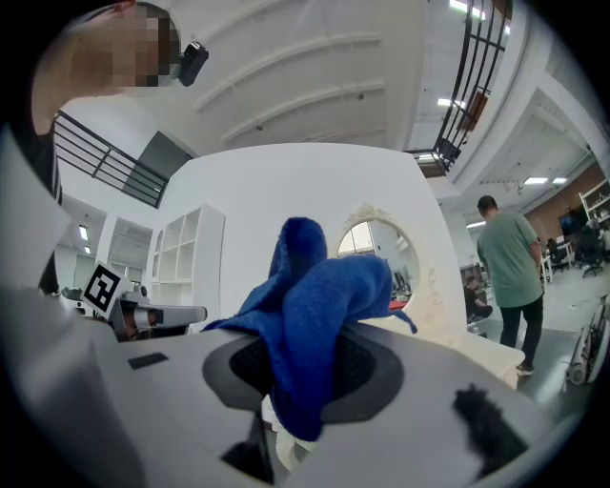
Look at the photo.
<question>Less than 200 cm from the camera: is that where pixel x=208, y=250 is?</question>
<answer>Yes.</answer>
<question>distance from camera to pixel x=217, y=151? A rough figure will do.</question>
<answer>Approx. 396 cm.</answer>
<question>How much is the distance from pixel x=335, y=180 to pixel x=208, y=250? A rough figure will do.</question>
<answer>Approx. 113 cm.</answer>
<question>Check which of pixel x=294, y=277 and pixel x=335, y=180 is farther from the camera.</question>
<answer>Pixel x=335, y=180.</answer>
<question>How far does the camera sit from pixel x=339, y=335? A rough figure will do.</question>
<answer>Approx. 8 cm.</answer>
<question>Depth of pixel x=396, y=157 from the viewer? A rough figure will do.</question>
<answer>Approx. 89 cm.</answer>
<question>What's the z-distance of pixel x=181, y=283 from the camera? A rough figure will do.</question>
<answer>Approx. 94 cm.</answer>
